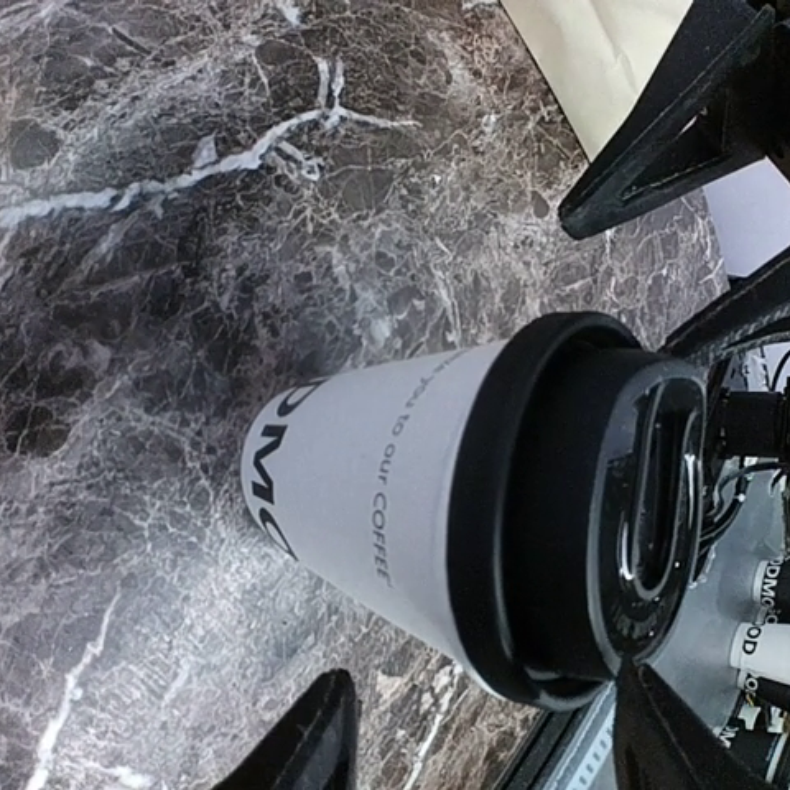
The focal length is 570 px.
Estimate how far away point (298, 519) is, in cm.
13.9
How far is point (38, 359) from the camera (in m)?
0.127
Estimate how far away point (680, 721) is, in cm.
6.9
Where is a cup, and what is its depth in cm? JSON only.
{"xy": [496, 494], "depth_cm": 9.0}
